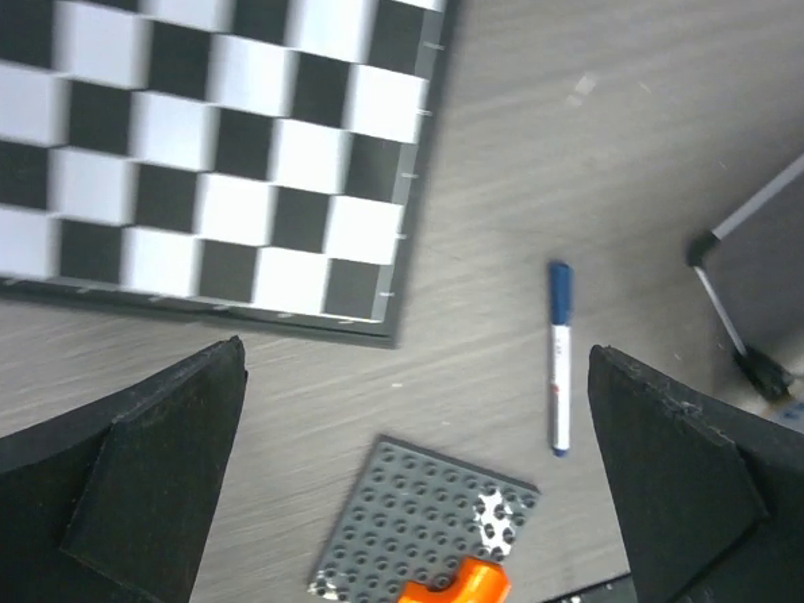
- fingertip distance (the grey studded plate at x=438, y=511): 11.7 inches
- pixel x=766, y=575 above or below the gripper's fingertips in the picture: below
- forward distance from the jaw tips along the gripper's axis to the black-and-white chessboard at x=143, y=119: 6.9 inches
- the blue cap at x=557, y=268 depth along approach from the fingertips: 6.7 inches
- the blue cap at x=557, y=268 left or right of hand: right
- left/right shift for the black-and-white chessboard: left 5.6 inches
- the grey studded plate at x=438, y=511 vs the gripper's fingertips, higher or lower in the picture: lower
